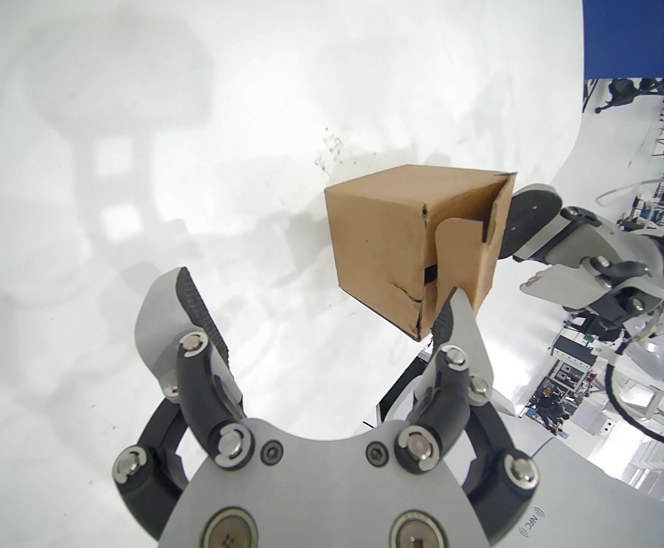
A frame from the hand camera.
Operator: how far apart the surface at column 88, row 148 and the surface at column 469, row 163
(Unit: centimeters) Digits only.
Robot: 28.6
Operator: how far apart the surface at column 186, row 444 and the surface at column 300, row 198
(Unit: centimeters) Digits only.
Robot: 20.4
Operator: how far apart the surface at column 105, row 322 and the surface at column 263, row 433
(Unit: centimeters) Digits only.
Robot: 12.0
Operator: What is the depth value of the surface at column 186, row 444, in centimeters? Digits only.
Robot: 18.6
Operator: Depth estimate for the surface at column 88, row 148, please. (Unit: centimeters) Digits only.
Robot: 9.3
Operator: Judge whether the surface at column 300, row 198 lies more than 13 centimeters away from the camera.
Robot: Yes.
